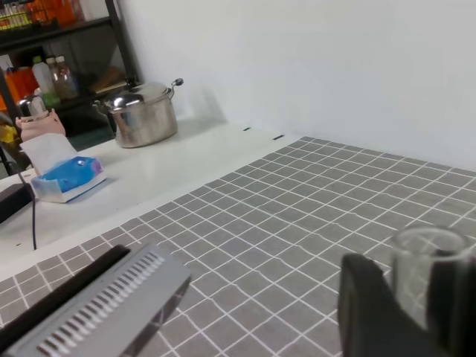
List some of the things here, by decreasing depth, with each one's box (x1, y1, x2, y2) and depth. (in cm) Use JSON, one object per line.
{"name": "clear plastic bottle", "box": [56, 56, 79, 99], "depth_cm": 201.1}
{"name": "clear plastic bottle", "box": [32, 56, 60, 108], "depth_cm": 197.6}
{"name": "black shelf rack", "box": [0, 0, 137, 176], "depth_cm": 174.8}
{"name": "stainless steel pot", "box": [105, 79, 184, 148], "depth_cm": 129.2}
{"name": "blue tissue pack", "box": [31, 156, 106, 203], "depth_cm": 105.8}

